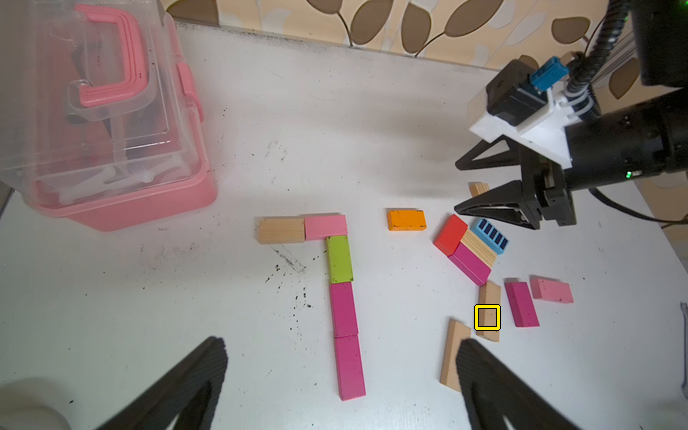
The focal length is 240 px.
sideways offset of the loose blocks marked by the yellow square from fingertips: 8.0 inches to the right
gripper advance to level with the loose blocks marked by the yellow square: 6.9 inches
